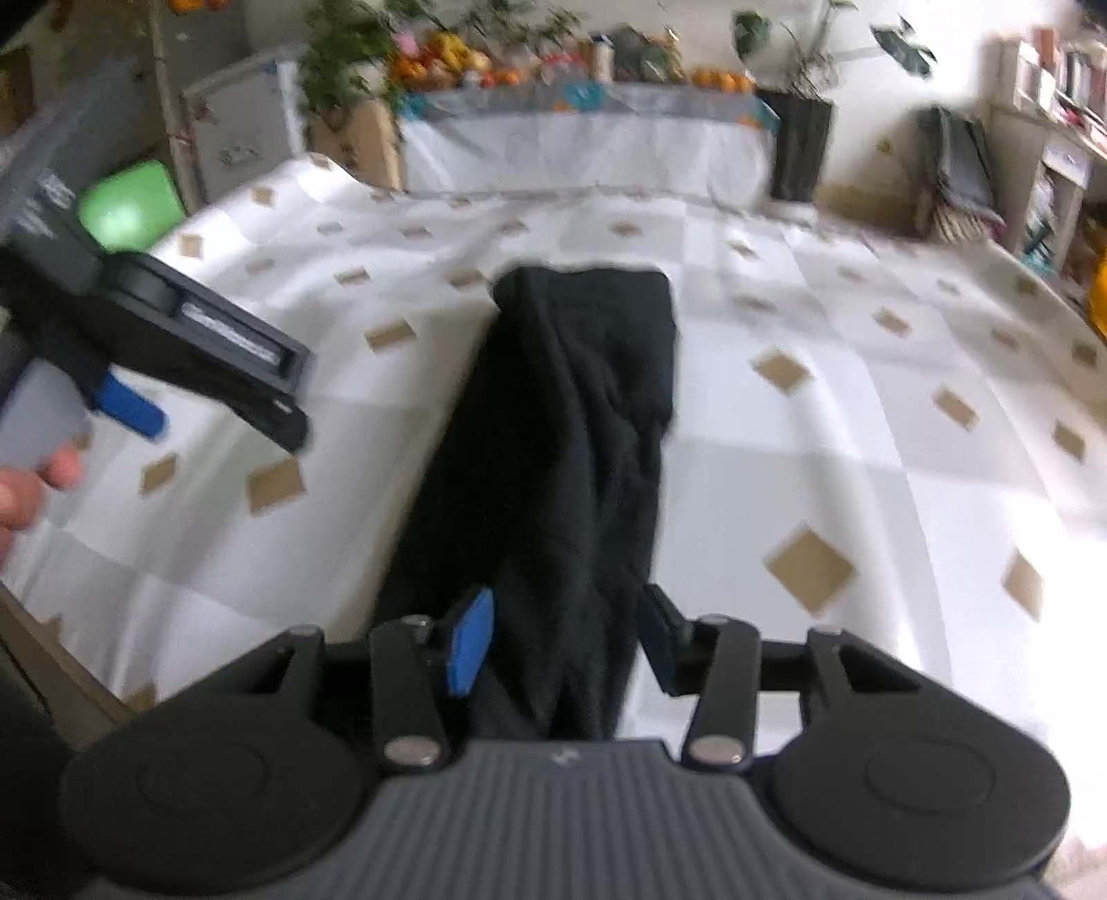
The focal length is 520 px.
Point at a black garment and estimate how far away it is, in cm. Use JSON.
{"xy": [568, 430], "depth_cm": 27.0}
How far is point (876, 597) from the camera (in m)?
0.24
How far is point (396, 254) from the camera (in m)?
0.68
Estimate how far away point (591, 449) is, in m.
0.29
